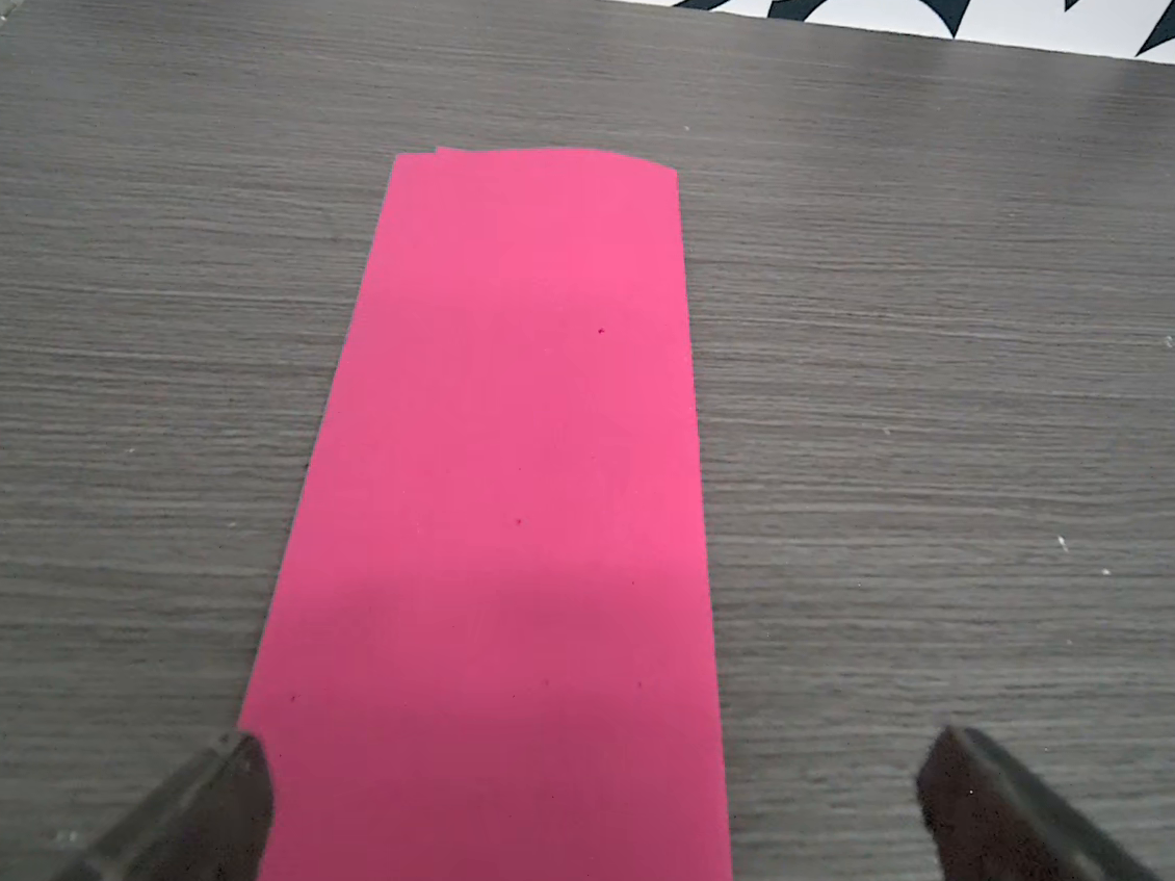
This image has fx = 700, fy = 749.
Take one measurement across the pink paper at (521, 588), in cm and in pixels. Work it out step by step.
Actual size ≈ 10.4 cm
Opposite edges: (277, 588), (708, 588)
Size in pixels = 708 − 277 = 431 px
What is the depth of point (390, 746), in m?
0.146
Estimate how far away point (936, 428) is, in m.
0.222
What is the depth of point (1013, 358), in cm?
24.6
